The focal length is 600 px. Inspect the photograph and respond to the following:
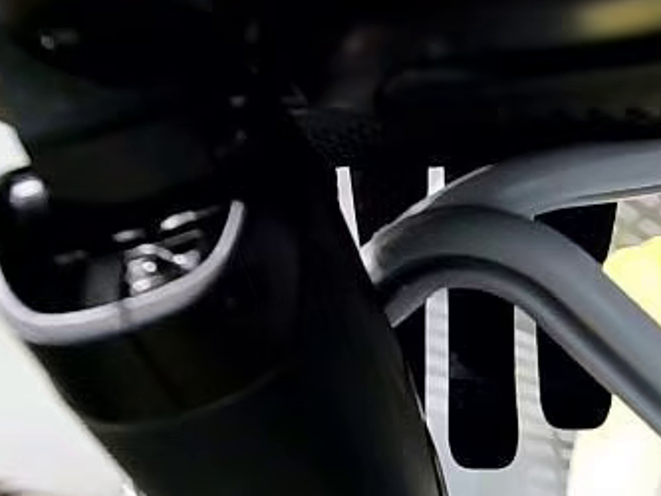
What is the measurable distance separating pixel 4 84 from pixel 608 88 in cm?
5.3

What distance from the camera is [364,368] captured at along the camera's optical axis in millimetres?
63

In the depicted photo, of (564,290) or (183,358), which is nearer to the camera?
(183,358)

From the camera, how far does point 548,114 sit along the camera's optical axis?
6.0 cm

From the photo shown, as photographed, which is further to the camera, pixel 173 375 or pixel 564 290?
pixel 564 290

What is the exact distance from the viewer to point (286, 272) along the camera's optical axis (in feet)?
0.19

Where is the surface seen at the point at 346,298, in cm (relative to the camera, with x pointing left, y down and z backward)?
(-0.2, 0.5, -6.2)

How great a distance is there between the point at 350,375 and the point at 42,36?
3.8cm

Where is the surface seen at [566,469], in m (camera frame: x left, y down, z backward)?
(-0.132, 0.124, -0.308)

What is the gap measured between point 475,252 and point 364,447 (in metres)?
0.03

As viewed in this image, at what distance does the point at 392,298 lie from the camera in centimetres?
8.3

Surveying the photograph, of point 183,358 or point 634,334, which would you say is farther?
point 634,334

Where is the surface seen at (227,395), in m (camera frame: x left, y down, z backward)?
(0.009, 0.014, -0.056)

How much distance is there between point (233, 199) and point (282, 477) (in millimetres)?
29

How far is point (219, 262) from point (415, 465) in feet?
0.12

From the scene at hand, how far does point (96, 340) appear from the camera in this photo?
0.180 feet

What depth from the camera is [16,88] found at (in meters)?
0.06

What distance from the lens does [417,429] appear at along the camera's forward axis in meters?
0.07

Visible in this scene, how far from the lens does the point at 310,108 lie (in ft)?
0.20

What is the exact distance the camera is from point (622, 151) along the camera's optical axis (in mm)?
78

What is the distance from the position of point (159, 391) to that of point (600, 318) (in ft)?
0.18
